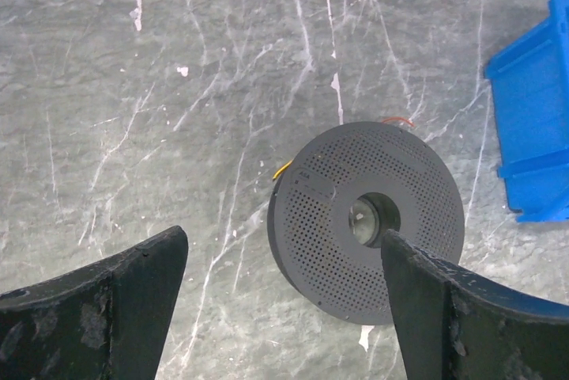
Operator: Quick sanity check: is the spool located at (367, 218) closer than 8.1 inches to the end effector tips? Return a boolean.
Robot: False
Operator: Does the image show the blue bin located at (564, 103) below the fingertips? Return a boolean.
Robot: False.
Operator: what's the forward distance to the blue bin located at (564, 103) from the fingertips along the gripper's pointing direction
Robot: Roughly 8.4 inches.
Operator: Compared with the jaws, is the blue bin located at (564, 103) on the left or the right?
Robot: Right.
